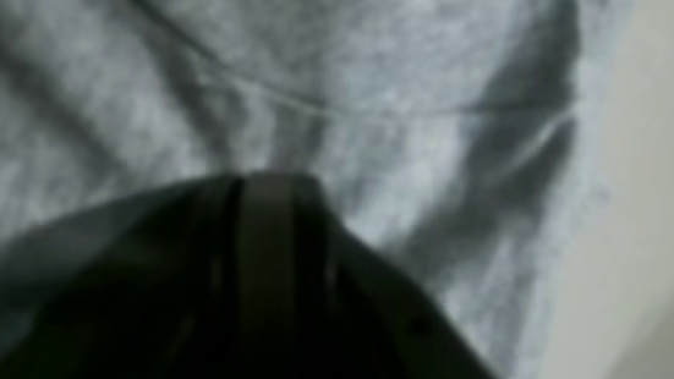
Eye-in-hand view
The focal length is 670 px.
Q: i need the depth for point (x=257, y=254)
A: approximately 9.4 cm
Q: In terms of depth, which comes first from the camera: point (x=373, y=285) or point (x=401, y=72)?
A: point (x=373, y=285)
Q: am i right that point (x=601, y=169) is further from camera than point (x=474, y=32)
Write 1 for yes and 0 for no.
A: 1
Q: Kindly provide the distance between point (x=474, y=32) and point (x=607, y=195).
A: approximately 8.0 cm
Q: Depth estimate for point (x=1, y=210), please.
A: approximately 9.2 cm
Q: Give the 3D distance separating point (x=257, y=254) and point (x=601, y=169).
A: approximately 12.3 cm
Q: Depth estimate for point (x=607, y=195), please.
A: approximately 19.2 cm
